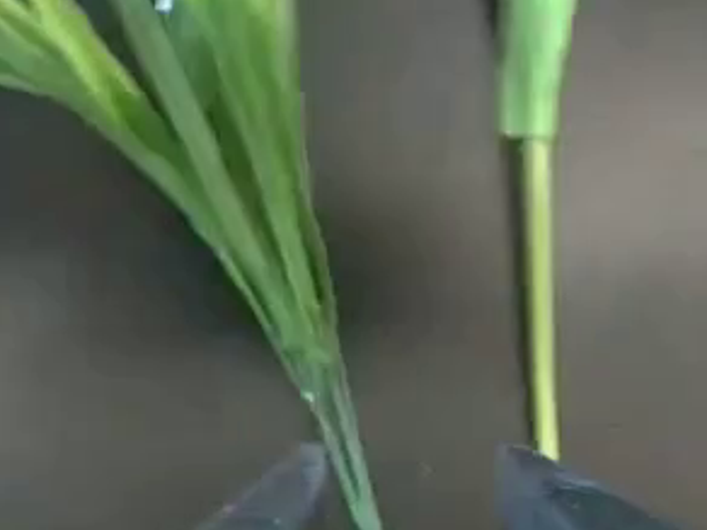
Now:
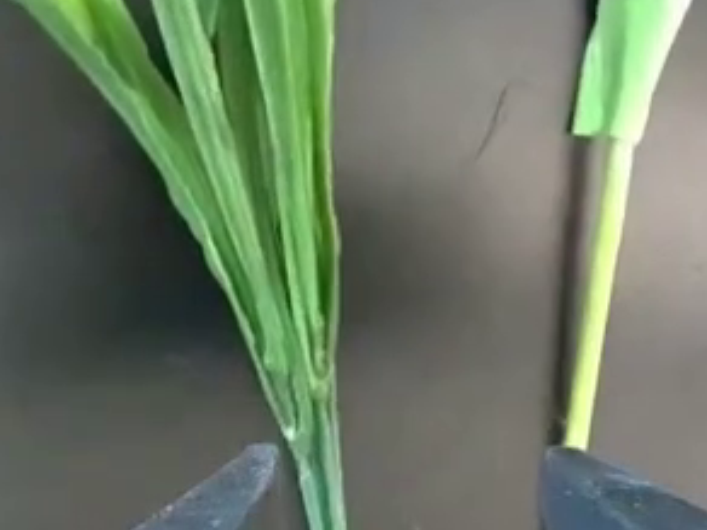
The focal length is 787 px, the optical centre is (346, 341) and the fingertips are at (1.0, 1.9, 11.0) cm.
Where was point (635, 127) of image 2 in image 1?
[547, 124]
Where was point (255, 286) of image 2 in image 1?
[264, 289]
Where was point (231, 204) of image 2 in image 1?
[235, 229]
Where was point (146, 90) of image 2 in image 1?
[167, 155]
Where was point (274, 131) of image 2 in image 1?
[259, 171]
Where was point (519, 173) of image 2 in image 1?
[466, 176]
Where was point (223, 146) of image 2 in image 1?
[223, 187]
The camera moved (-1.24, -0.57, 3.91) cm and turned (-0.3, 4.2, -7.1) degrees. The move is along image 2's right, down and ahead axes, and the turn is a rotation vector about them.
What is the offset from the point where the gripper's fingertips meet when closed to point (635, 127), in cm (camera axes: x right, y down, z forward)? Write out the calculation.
In image 1: (547, 124)
Lens distortion: small
Corrected for the turn = (547, 124) rotated by (0.3, -4.2, 7.1) degrees = (512, 146)
Disparity in x = 512 - 635 = -123 px
Pixels from centre = 512 - 346 = 166 px
Depth = (focal length × move right - pixels from centre × move ahead) / disparity = (787 × (-1.24) - 166 × 3.91) / (-123) = (-975.88 - 649.06) / (-123) = -1624.94 / (-123) = 13.2 cm
Right of the camera = (x - centre x) × depth / focal length = (635 - 346) × 13.2 / 787 = 4.8 cm
Down from the camera = (y - centre y) × depth / focal length = (127 - 341) × 13.2 / 787 = -3.6 cm
From the fingertips = (right, down, depth) - fingertips = (4.8, -3.6, 13.2) - (1.0, 1.9, 11.0) = (3.8, -5.5, 2.2) cm
Between the fingers? no
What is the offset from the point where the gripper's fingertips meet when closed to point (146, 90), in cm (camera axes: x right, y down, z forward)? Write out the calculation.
In image 1: (167, 155)
Lens distortion: small
Corrected for the turn = (167, 155) rotated by (0.3, -4.2, 7.1) degrees = (130, 122)
Disparity in y = 122 - 90 = 32 px
Pixels from centre = 122 - 341 = -219 px
Depth = (focal length × move down - pixels from centre × move ahead) / disparity = (787 × (-0.57) - (-219) × 3.91) / 32 = (-448.59 - (-856.29)) / 32 = 407.7 / 32 = 12.7 cm
Right of the camera = (x - centre x) × depth / focal length = (146 - 346) × 12.7 / 787 = -3.2 cm
Down from the camera = (y - centre y) × depth / focal length = (90 - 341) × 12.7 / 787 = -4.1 cm
From the fingertips = (right, down, depth) - fingertips = (-3.2, -4.1, 12.7) - (1.0, 1.9, 11.0) = (-4.2, -6.0, 1.7) cm
Between the fingers? no
